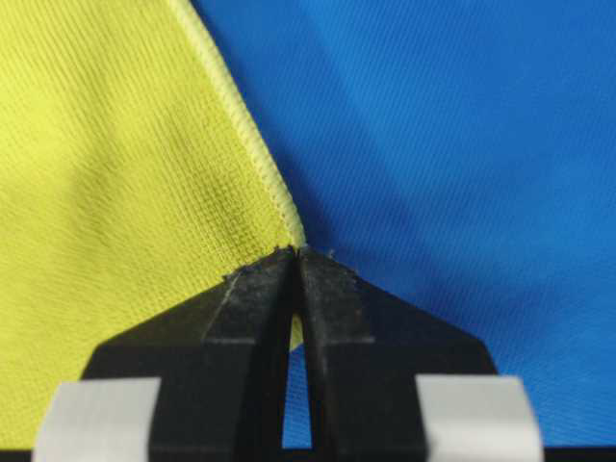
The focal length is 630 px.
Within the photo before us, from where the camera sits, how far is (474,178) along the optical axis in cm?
17.6

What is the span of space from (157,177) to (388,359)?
9.6 cm

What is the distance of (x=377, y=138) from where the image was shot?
0.578 ft

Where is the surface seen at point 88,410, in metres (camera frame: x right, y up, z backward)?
(-0.027, -0.021, -0.077)

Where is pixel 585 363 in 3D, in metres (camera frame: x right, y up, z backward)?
(0.079, -0.035, -0.176)

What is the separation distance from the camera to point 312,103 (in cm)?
17.6

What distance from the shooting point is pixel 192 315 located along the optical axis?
10.1 centimetres

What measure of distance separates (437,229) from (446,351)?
9.7 cm

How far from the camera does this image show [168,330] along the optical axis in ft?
0.306

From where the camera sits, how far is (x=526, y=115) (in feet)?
0.576

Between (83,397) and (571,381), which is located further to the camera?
(571,381)

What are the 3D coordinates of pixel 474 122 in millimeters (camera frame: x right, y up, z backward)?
(48, 33, -176)

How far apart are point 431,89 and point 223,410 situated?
0.126 metres

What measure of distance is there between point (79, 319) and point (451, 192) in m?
0.107

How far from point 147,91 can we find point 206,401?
103mm

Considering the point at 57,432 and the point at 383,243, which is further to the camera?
the point at 383,243

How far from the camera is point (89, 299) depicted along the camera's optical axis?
16.5cm

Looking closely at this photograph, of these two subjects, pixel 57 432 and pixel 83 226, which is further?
pixel 83 226

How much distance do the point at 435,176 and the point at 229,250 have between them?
2.46 inches

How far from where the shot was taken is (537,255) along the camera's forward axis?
6.96 inches

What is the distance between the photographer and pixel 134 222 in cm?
16.2
